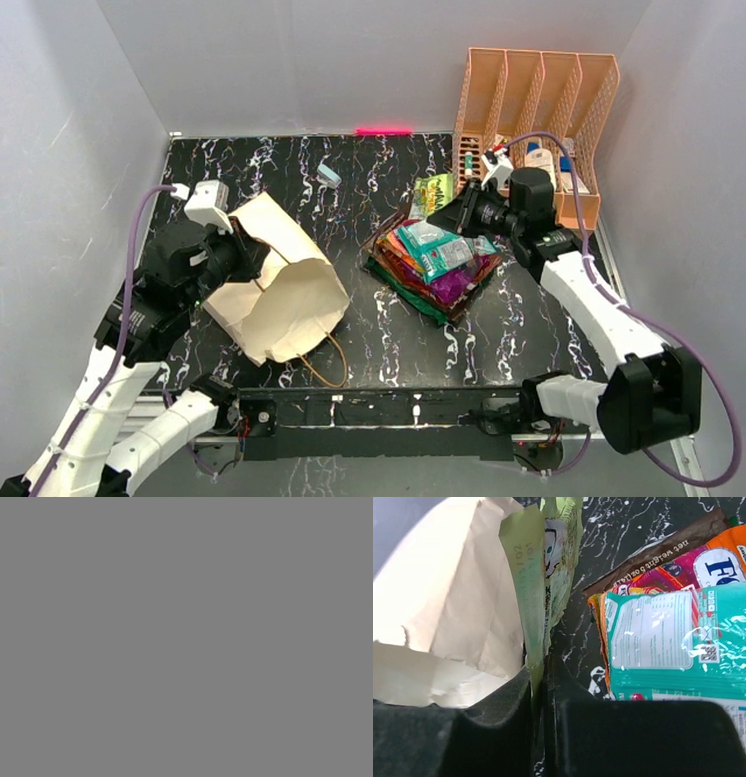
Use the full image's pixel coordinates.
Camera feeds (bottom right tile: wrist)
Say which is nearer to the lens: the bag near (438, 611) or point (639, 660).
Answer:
I'd say point (639, 660).
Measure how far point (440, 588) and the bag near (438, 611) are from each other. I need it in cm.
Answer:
Just about 3.1 cm.
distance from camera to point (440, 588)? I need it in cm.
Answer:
32.0 cm or so.
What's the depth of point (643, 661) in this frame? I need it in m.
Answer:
The camera is 0.205 m from point (643, 661).
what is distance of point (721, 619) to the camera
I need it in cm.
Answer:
That's 18.0 cm.
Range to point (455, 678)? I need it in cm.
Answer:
50.1 cm or so.
